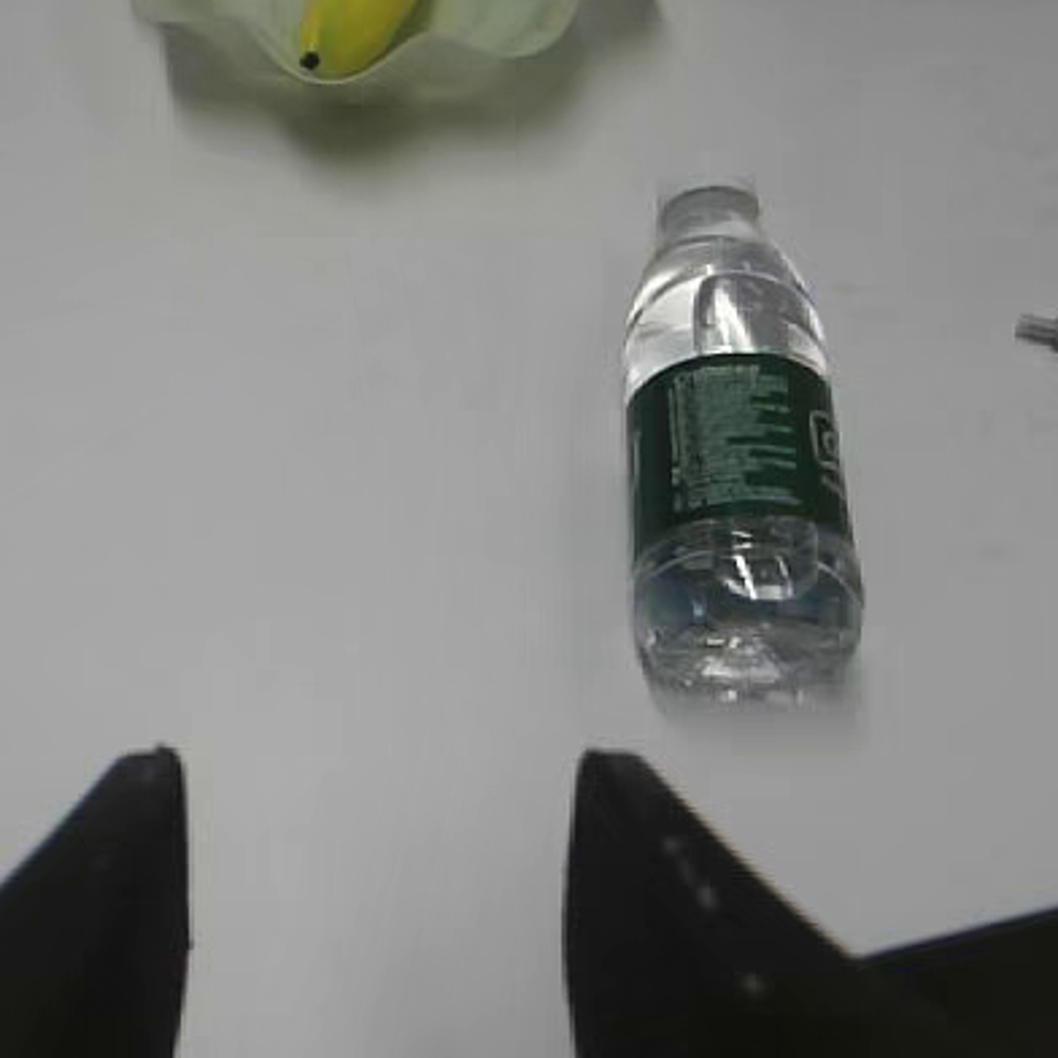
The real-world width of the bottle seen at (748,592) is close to 5.5 cm.
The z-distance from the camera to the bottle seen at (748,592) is 34.3 cm.
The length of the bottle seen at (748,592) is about 16.1 cm.
